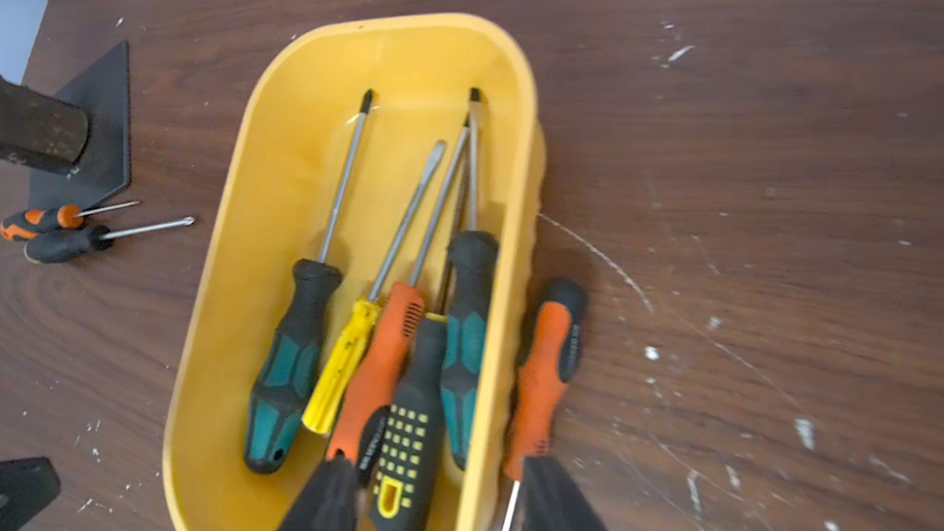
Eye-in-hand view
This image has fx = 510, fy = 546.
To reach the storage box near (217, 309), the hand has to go left.
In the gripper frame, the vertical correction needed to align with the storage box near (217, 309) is 0.084 metres down.
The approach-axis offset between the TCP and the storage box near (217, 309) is 0.157 metres.
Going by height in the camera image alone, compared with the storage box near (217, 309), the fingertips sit lower.
